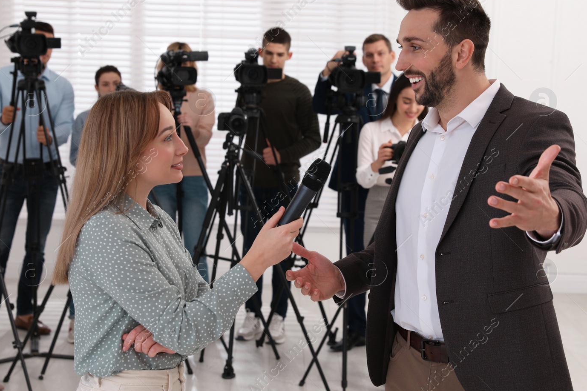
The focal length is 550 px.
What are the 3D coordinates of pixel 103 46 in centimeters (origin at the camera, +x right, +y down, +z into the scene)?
(-161, -126, 459)

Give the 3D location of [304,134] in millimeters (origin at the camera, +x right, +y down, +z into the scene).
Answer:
(71, -385, 3445)

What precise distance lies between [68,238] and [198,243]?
5.28ft

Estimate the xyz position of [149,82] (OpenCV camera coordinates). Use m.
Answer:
(-1.21, -0.95, 4.59)

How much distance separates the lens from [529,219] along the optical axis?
0.96 m

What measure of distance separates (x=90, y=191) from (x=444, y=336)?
0.86 meters

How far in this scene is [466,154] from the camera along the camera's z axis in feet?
4.07

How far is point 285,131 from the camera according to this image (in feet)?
11.3

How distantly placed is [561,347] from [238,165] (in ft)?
6.04

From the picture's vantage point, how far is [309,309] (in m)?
4.12

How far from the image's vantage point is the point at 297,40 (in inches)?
181

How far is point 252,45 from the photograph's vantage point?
15.1ft

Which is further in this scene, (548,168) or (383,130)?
(383,130)

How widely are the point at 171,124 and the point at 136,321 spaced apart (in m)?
0.45

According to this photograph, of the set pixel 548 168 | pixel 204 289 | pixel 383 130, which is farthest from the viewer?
pixel 383 130

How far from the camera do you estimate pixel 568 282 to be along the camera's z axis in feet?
15.1

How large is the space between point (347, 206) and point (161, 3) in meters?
2.68

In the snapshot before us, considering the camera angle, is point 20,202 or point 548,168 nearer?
point 548,168

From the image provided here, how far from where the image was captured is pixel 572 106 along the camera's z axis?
4.37 m

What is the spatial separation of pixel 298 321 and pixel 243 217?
85 cm

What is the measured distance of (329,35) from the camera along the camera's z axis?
4584 mm

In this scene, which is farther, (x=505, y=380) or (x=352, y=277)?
(x=352, y=277)

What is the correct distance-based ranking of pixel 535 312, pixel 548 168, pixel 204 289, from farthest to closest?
pixel 204 289 → pixel 535 312 → pixel 548 168
